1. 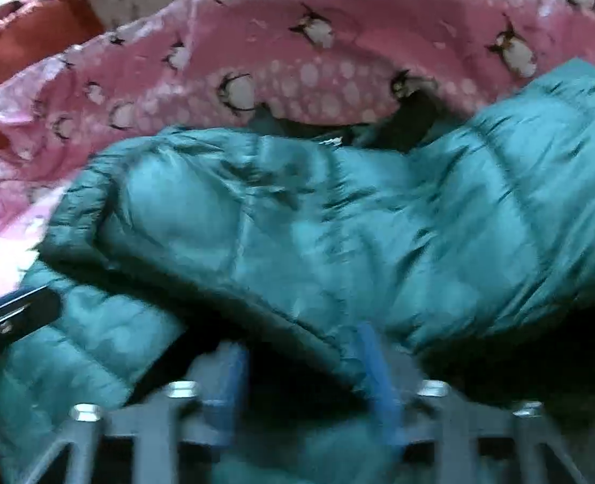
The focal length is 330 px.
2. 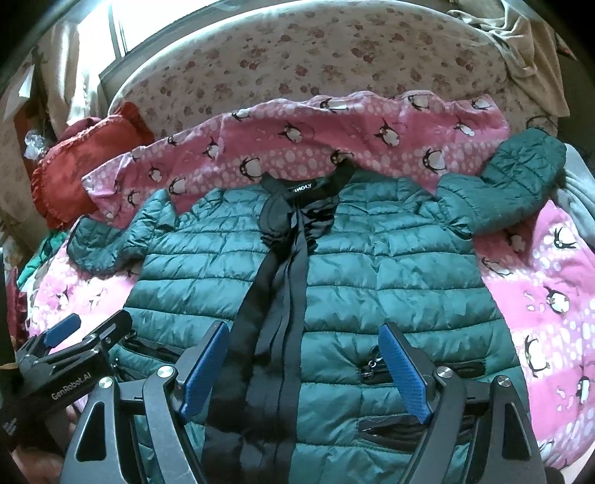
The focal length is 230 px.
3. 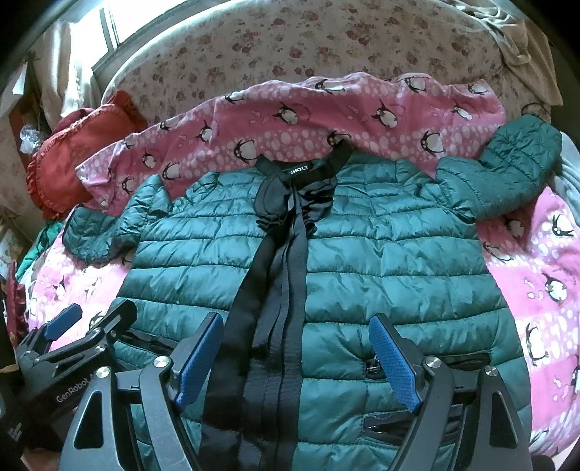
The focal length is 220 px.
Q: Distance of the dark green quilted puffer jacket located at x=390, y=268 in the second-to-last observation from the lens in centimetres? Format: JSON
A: {"estimate_cm": 21.9}
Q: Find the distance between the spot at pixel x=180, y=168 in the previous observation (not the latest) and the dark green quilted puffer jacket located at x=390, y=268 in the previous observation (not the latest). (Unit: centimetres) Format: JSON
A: {"estimate_cm": 50.1}
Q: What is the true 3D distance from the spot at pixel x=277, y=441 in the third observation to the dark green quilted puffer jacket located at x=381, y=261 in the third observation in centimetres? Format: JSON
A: {"estimate_cm": 17.3}
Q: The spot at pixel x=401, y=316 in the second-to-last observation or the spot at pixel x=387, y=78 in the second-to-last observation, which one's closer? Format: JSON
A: {"estimate": "spot at pixel x=401, y=316 in the second-to-last observation"}
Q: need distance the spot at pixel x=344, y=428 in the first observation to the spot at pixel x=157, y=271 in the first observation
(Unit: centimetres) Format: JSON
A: {"estimate_cm": 11.8}
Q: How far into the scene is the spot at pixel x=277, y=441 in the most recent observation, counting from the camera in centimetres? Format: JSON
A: {"estimate_cm": 11.3}
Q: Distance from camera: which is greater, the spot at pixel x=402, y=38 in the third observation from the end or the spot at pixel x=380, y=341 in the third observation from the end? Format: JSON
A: {"estimate": "spot at pixel x=402, y=38 in the third observation from the end"}
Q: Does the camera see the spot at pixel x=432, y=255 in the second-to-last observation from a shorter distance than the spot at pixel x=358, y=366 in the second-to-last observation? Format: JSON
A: {"estimate": false}
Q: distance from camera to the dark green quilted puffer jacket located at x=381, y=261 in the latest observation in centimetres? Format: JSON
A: {"estimate_cm": 19.6}
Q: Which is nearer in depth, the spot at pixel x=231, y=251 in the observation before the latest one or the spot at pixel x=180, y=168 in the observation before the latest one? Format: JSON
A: {"estimate": "spot at pixel x=231, y=251 in the observation before the latest one"}
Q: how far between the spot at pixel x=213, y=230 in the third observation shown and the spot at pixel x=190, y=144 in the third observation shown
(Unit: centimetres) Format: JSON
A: {"estimate_cm": 29.9}
